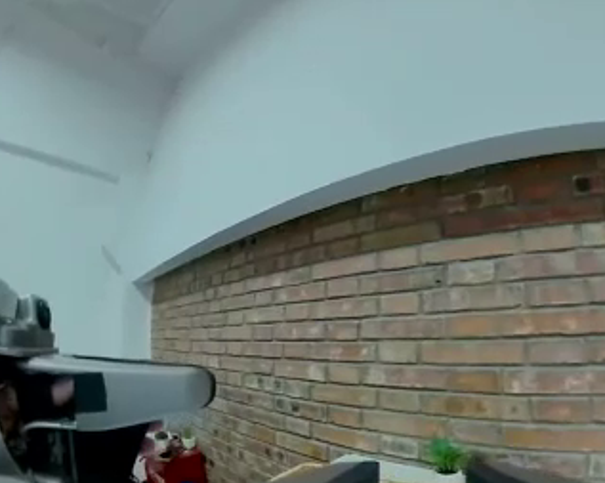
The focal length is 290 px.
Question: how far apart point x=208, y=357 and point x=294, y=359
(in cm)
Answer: Approximately 58.4cm.

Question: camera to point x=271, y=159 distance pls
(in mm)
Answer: 964mm.

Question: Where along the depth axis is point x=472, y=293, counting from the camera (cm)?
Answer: About 52.4cm.

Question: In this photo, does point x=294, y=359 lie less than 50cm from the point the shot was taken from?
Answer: No.

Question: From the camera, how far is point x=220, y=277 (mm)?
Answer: Roughly 1324mm from the viewpoint.

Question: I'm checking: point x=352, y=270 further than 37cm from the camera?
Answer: Yes.

